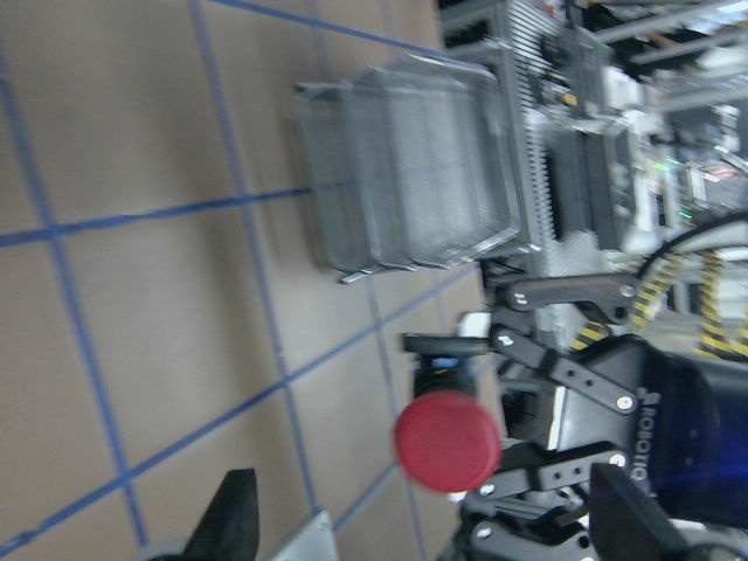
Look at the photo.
**What advance is still needed to bring the fingertips level with the red cap seen at (448, 441) in inches?**
1.9in.

**Is the red cap seen at (448, 441) to the gripper's left or to its right?**
Right.

